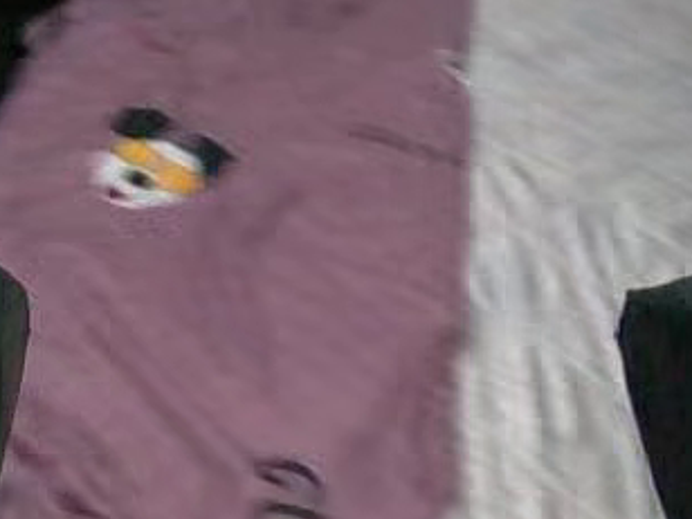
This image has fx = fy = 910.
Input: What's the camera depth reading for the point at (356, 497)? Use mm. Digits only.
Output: 516
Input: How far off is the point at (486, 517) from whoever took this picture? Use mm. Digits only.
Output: 551
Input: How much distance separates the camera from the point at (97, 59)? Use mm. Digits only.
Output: 872
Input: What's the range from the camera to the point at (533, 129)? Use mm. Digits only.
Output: 906
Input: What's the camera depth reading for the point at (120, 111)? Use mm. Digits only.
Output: 816
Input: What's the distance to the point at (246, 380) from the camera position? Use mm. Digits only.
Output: 579
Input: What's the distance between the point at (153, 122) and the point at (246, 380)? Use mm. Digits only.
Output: 324
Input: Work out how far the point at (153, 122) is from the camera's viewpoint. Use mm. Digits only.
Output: 809
